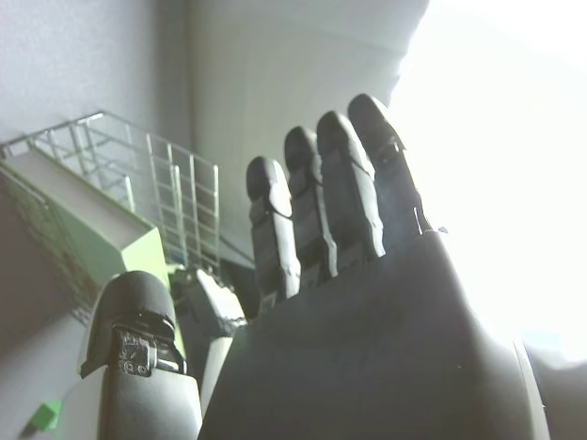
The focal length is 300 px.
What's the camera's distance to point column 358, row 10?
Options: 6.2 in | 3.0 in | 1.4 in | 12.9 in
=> 12.9 in
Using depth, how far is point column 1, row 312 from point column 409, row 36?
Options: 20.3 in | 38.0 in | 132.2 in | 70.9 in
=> 20.3 in
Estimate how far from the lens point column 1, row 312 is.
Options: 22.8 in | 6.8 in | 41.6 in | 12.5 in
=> 12.5 in
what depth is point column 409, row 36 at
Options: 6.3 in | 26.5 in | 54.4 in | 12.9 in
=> 12.9 in
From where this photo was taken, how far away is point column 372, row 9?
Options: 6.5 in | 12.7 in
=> 12.7 in
